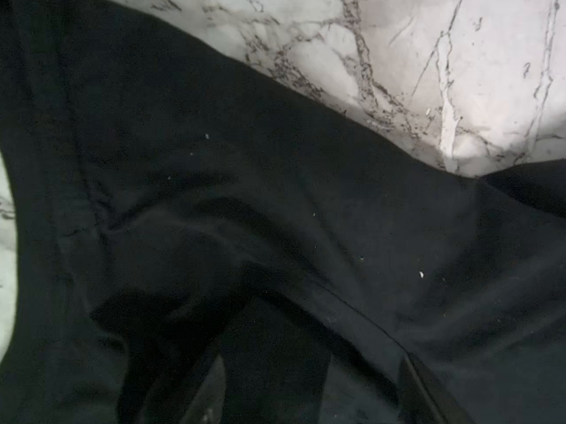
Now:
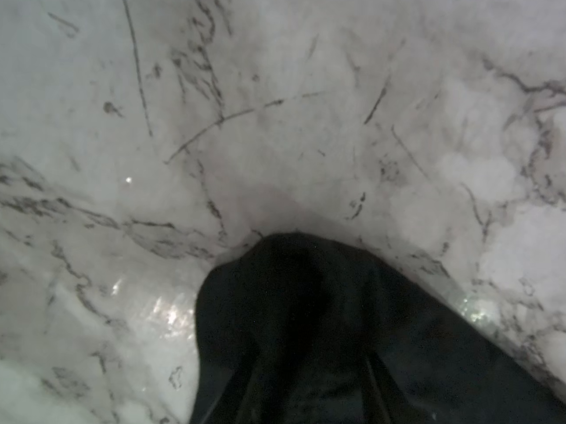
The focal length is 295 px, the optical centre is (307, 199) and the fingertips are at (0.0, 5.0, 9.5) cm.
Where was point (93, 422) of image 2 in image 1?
out of view
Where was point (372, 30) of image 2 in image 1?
out of view
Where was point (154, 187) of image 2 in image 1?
out of view
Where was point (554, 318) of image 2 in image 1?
[292, 29]
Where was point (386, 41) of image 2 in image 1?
out of view
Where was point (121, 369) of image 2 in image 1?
out of view
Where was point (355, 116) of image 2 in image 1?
out of view
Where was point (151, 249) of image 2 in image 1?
out of view
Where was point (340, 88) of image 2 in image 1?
out of view
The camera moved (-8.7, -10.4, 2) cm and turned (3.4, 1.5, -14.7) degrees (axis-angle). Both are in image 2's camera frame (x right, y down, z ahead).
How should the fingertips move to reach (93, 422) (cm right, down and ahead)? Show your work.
In image 1: out of view, so can't triangulate
Depth ≈ 10.8 cm
Right of the camera ≈ -7.9 cm
Down from the camera ≈ 7.7 cm
From the fingertips = (right, down, depth) - fingertips = (-7.9, 7.7, 10.8) - (0.0, 5.0, 9.5) = (-7.9, 2.7, 1.3) cm
Between the fingers? no
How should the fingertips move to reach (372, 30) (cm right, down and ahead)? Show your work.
In image 1: out of view, so can't triangulate
Depth ≈ 8.7 cm
Right of the camera ≈ 1.9 cm
Down from the camera ≈ -4.7 cm
From the fingertips = (right, down, depth) - fingertips = (1.9, -4.7, 8.7) - (0.0, 5.0, 9.5) = (1.9, -9.7, -0.8) cm
Between the fingers? no
